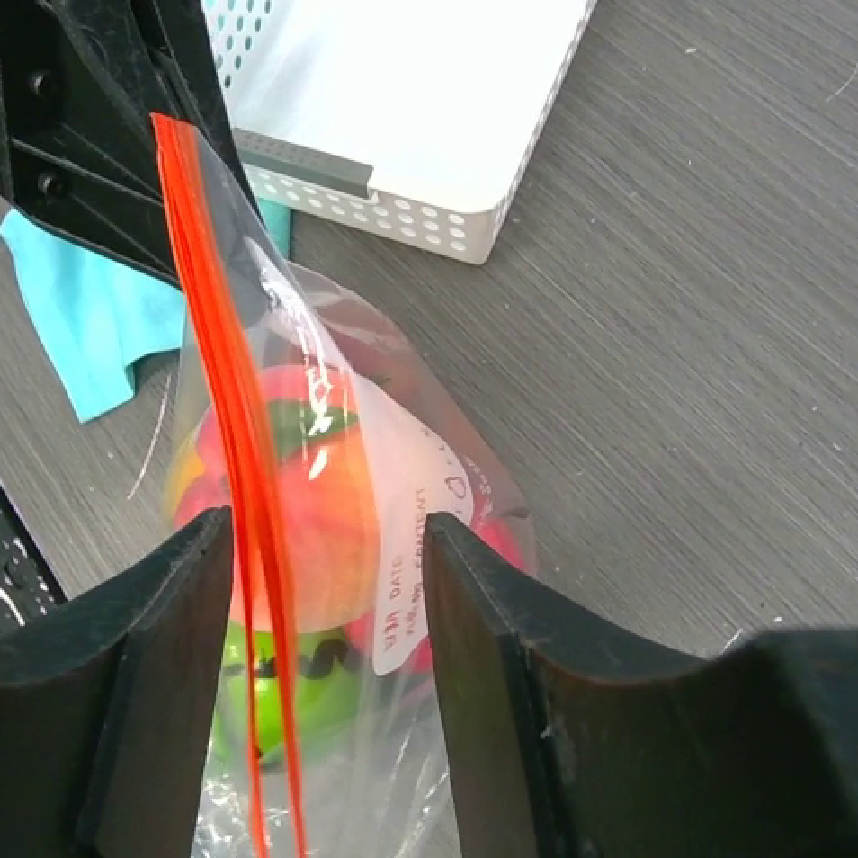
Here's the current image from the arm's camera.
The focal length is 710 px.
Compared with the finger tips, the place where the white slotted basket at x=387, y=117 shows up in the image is higher.
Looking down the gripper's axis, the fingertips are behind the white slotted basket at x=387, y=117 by 360 mm.
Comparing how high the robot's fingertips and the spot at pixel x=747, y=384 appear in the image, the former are lower.
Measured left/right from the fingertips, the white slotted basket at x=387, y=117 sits 35 mm right.
